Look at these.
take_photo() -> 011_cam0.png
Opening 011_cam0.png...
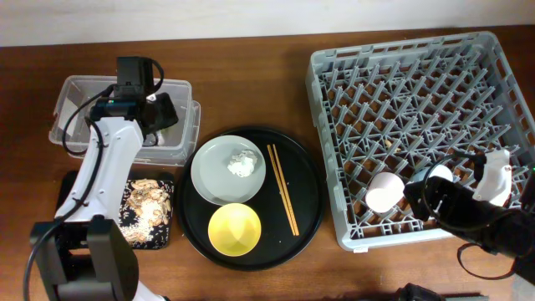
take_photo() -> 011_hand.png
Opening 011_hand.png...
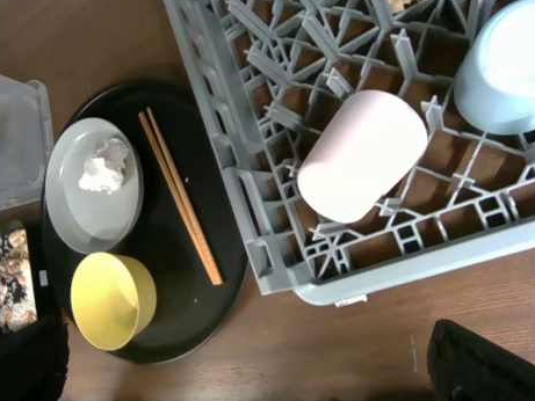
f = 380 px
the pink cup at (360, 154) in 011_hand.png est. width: 6.7cm
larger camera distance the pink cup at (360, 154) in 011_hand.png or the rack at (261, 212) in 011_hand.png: The rack
